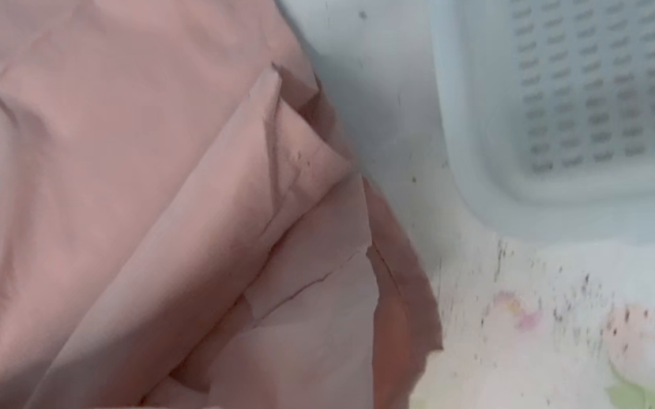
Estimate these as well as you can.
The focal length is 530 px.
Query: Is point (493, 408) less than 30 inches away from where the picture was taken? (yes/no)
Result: yes
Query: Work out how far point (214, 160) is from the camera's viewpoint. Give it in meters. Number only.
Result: 0.311
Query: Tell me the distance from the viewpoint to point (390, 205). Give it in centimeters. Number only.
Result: 33.3
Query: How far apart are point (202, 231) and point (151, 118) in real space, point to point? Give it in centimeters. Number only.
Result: 11.6
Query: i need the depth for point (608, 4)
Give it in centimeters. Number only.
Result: 32.4
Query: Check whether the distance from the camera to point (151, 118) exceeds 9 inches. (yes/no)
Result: yes
